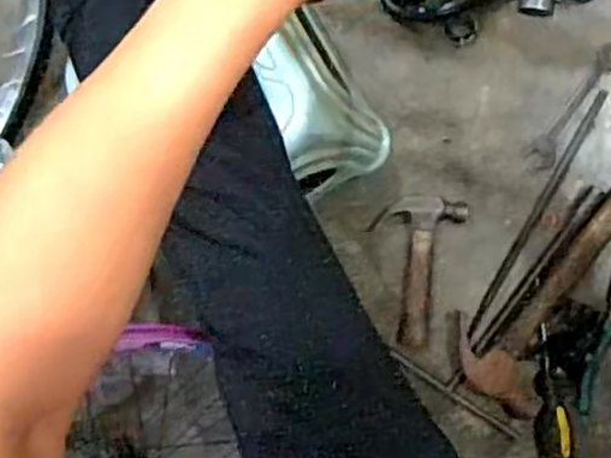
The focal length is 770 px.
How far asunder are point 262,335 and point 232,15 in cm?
36.1

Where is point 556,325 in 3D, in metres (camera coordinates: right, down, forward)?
(0.285, 0.109, 0.871)

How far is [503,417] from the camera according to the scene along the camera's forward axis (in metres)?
0.883

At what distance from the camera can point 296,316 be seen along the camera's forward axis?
677 mm

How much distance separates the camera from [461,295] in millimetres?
892

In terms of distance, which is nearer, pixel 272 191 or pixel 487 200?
pixel 272 191

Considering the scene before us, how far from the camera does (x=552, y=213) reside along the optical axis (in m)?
0.875

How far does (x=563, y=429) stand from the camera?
87.4 cm

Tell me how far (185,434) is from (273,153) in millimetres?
359

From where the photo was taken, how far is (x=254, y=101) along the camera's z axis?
0.726 m

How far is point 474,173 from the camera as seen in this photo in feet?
2.937

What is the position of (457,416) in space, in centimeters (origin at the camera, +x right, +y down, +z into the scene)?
(17.7, 21.8, 89.3)

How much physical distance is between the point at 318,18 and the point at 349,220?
241mm

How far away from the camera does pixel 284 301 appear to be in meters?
0.682

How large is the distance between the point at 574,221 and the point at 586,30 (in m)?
0.221

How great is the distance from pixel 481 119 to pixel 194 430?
489 millimetres

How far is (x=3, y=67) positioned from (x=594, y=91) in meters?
0.749

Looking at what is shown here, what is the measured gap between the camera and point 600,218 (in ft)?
2.814

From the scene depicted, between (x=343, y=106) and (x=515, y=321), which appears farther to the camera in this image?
(x=515, y=321)

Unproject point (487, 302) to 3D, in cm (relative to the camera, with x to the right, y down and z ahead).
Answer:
(21.0, 8.5, 88.6)

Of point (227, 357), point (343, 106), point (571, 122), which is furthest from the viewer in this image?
point (571, 122)

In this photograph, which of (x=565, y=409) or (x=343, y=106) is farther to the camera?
(x=565, y=409)

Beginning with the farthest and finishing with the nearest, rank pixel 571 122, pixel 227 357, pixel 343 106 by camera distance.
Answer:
pixel 571 122 > pixel 343 106 > pixel 227 357
